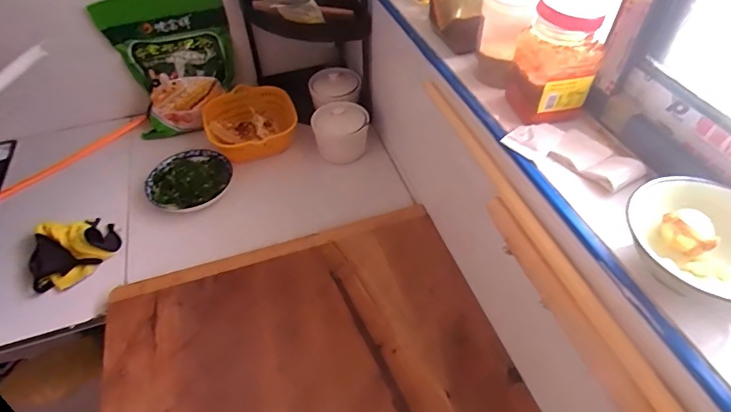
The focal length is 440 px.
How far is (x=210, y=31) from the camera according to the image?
106.3 cm

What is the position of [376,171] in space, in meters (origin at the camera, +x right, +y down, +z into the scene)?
(0.025, -0.080, 1.005)

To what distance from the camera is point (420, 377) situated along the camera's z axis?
2.129 feet

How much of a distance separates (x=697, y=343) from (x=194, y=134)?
105.9cm

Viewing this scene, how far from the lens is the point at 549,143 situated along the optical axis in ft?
1.69

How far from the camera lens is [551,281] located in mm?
488

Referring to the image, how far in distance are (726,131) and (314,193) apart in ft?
2.41

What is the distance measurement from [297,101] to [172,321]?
724mm

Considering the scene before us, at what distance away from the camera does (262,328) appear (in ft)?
2.33

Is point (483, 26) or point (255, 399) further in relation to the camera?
point (255, 399)

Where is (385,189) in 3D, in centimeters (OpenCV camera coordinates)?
(4.5, -3.7, 99.8)

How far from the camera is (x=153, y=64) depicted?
104.1cm

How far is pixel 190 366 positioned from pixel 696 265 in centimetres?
66.4

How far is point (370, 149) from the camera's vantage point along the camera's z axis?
3.335ft

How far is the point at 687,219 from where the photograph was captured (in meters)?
0.39

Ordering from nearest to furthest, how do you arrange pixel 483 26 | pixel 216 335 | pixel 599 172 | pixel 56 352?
pixel 599 172 → pixel 483 26 → pixel 216 335 → pixel 56 352

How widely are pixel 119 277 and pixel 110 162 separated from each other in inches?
14.24

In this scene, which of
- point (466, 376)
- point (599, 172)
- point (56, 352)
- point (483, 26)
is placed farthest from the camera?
point (56, 352)

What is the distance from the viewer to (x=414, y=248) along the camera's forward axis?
0.79m

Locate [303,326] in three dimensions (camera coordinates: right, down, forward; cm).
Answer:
(-10.0, 19.5, 70.7)

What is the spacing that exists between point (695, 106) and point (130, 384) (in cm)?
80.7

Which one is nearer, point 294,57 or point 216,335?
point 216,335
